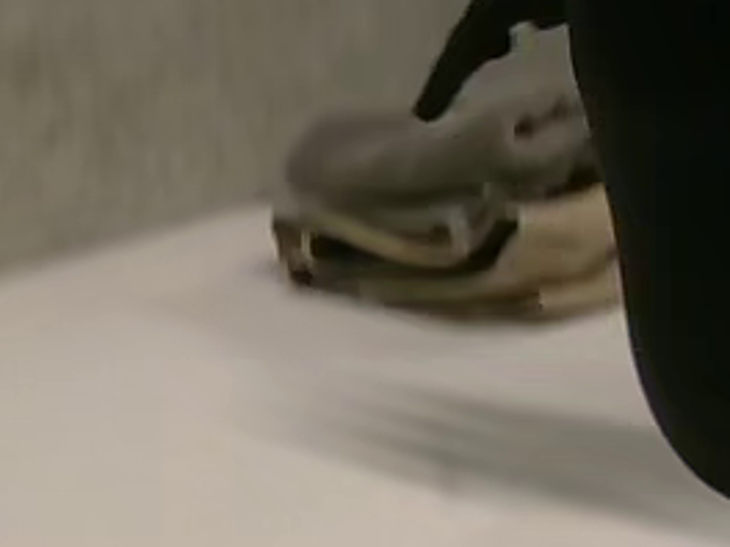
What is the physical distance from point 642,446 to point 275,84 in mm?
683

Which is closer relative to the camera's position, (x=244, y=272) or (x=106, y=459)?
(x=106, y=459)

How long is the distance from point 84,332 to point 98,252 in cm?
25.2

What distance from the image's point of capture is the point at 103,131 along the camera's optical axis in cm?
91.8

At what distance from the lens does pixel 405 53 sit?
122.9 centimetres

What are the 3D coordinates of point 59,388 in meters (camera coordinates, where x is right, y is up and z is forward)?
(-0.167, -0.063, 0.577)

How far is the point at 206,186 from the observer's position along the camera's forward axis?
102.1 centimetres

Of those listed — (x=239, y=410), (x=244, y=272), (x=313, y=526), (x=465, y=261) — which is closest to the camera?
(x=313, y=526)

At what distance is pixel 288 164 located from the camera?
73.1 cm

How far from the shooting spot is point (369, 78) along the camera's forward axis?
1187mm

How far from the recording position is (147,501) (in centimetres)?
43.9

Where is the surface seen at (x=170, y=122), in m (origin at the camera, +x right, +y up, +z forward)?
(-0.177, 0.137, 0.977)

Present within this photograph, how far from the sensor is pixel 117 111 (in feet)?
3.040

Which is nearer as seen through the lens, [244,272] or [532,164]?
[532,164]

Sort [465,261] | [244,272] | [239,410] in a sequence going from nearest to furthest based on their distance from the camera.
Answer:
[239,410]
[465,261]
[244,272]

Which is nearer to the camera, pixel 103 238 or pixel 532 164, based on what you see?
pixel 532 164

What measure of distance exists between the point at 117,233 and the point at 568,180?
1.431 ft

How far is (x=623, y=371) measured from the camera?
0.564 meters

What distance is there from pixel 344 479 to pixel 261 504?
4.0cm

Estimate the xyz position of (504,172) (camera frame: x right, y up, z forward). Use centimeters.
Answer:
(7.3, 5.5, 62.2)

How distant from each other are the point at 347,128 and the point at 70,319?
0.727 ft

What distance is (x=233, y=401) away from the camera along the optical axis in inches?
21.37

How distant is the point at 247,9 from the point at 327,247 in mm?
406
